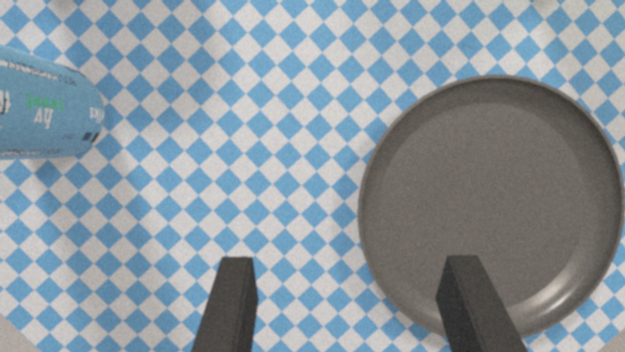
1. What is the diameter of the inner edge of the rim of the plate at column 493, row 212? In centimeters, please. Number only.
15.5
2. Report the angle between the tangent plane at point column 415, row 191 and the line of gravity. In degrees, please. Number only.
90
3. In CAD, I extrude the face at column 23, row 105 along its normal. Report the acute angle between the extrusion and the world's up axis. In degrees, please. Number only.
90
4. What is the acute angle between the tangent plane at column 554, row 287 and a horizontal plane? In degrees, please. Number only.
24
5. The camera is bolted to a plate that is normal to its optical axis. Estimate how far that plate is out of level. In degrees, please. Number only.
4
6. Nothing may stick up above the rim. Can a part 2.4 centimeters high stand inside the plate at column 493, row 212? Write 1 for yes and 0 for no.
0
